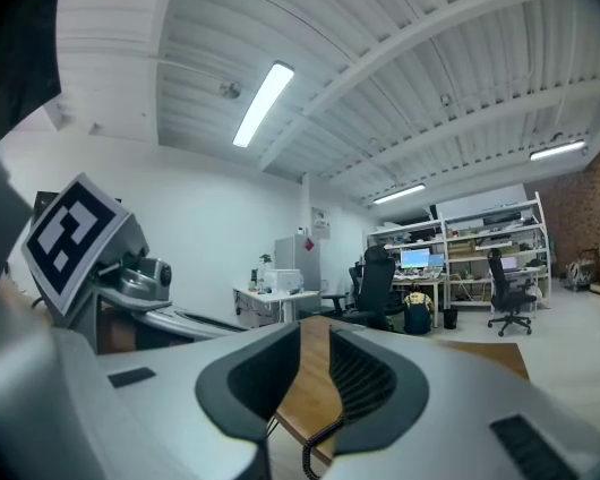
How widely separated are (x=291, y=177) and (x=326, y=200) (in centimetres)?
87.9

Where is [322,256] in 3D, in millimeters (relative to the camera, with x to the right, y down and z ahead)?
(420, 315, 3223)

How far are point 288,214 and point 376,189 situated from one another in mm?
2427

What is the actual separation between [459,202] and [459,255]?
8.763 feet

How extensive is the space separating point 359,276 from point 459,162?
305.2 cm

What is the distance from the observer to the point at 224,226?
2449 millimetres

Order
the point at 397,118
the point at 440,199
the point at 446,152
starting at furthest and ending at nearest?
the point at 440,199 → the point at 446,152 → the point at 397,118

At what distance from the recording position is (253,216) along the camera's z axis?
2.725 meters

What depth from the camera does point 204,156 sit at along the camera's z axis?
7.802 ft

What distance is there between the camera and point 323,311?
192.2 cm

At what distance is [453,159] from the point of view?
231.3 centimetres

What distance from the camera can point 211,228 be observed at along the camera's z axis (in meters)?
2.339

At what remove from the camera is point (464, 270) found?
2505mm

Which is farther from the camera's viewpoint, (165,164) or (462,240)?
(462,240)

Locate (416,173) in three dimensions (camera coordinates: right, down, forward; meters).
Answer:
(2.459, -1.432, 3.037)

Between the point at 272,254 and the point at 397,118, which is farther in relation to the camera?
the point at 272,254

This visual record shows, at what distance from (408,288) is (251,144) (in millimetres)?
3520

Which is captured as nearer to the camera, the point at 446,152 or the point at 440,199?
the point at 446,152

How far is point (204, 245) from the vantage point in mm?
2254

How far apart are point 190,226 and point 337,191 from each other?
304.8 cm

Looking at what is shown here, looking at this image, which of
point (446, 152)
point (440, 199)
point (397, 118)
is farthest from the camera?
point (440, 199)

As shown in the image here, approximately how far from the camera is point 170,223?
2027 millimetres

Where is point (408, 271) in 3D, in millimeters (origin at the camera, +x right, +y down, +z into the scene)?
(2128, 624, 2963)
